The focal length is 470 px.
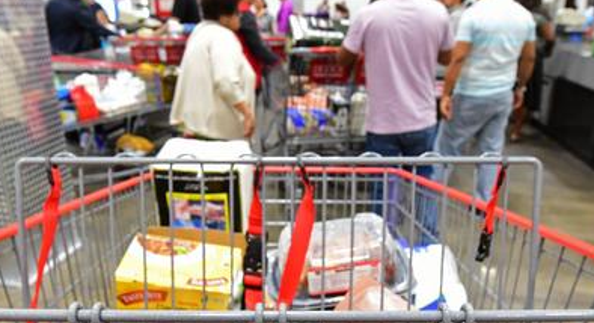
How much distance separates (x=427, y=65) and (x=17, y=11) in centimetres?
223

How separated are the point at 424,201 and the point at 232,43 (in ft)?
4.30

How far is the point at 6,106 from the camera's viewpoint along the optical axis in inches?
95.5

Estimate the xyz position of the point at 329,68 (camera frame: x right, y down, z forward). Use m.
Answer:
(0.22, -0.66, 3.31)

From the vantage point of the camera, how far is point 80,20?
4567mm

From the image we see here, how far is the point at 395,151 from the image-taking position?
8.74 feet

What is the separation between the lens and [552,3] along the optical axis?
25.6 feet

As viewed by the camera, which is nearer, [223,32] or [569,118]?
[223,32]

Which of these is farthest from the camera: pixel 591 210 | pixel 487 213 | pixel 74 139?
pixel 74 139

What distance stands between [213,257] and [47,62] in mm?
2050

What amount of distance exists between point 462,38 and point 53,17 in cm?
391

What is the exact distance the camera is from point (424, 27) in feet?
7.87

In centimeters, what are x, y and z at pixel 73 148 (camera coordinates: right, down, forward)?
(-221, -13, 453)

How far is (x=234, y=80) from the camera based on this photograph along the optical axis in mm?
2503

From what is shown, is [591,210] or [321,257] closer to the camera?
[321,257]

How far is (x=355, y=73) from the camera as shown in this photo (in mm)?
2978

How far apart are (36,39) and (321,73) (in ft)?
5.95

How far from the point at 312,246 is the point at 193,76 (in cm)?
141

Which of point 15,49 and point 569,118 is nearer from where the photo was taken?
point 15,49

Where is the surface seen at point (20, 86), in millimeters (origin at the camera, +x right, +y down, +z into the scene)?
(-1522, -412, 2509)

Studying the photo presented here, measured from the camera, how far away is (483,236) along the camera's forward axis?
3.70 feet

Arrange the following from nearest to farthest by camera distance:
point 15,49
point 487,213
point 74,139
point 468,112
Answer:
1. point 487,213
2. point 15,49
3. point 468,112
4. point 74,139

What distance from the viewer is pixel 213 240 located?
1.36 metres
